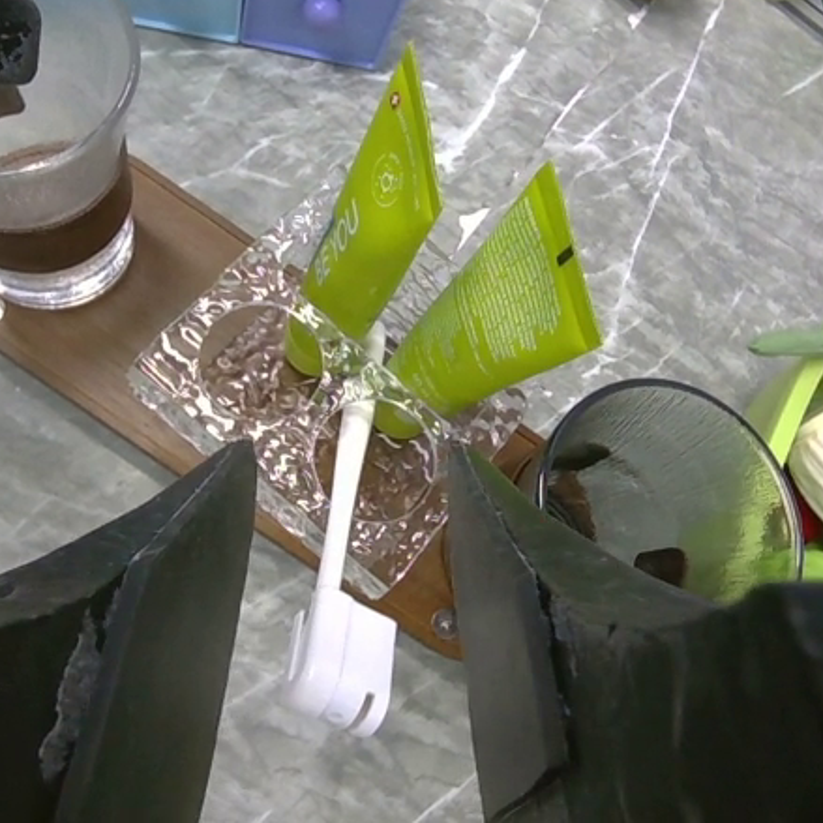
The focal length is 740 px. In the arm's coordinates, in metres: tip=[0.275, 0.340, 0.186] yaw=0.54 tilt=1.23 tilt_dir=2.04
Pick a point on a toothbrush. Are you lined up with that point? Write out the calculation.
Toothbrush: at (342, 645)
Spot straight below the gripper: (309, 513)
Gap right in the image ≈ 0.004 m
Gap up in the image ≈ -0.035 m
Image right, in the arm's axes = (cos(yaw), sin(yaw)) = (cos(0.54), sin(0.54)) = (0.858, 0.514)
Image up, in the arm's axes = (-sin(yaw), cos(yaw)) = (-0.514, 0.858)
Move = gap right · image right + gap up · image up = 0.004 · (0.858, 0.514) + (-0.035) · (-0.514, 0.858) = (0.021, -0.028) m
New position = tip + move = (0.275, 0.340) + (0.021, -0.028) = (0.296, 0.312) m
Length of the move = √(0.021² + (-0.028)²) = 0.035 m
Lined up (within 0.02 m)? 0.035 ≥ 0.02, so no
